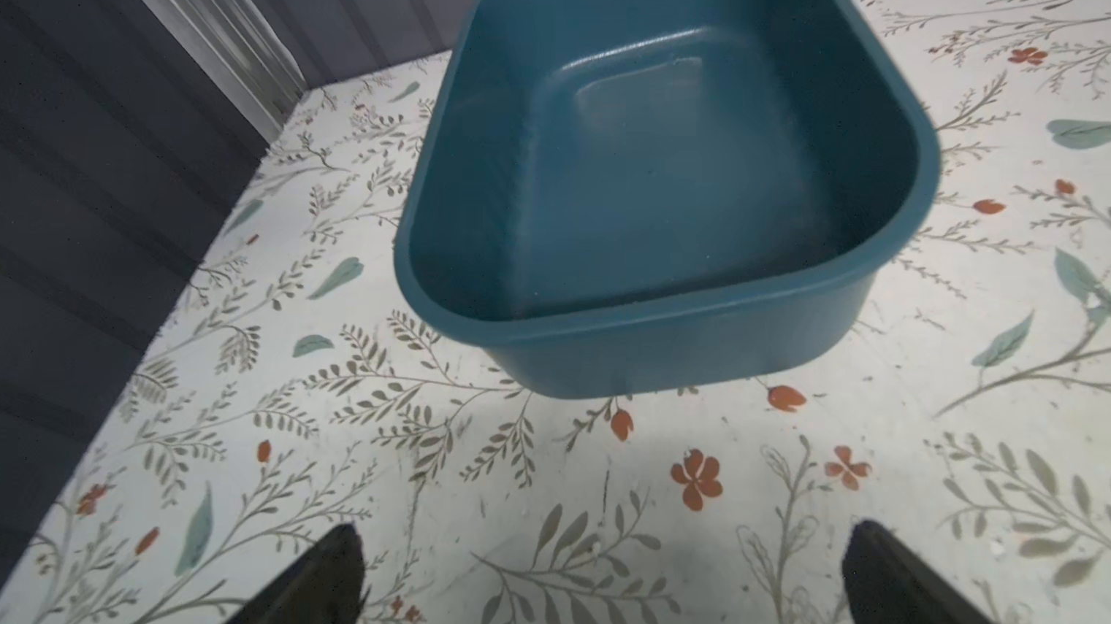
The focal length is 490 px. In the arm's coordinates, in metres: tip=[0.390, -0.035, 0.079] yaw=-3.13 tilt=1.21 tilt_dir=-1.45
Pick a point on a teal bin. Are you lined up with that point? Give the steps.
Teal bin: at (678, 176)
Spot straight below the gripper: (658, 615)
Gap right in the image ≈ 0.026 m
Gap up in the image ≈ 0.163 m
Image right, in the arm's axes = (cos(yaw), sin(yaw)) = (cos(-3.13), sin(-3.13)) = (-1.000, -0.012)
Image up, in the arm's axes = (-sin(yaw), cos(yaw)) = (0.012, -1.000)
Move = gap right * image right + gap up * image up = 0.026 * (-1.000, -0.012) + 0.163 * (0.012, -1.000) = (-0.024, -0.163) m
New position = tip + move = (0.390, -0.035) + (-0.024, -0.163) = (0.366, -0.198) m
Distance to move = sqrt((-0.024)^2 + (-0.163)^2) = 0.165 m
Lined up (within 0.02 m)? 0.165 >= 0.02, so no
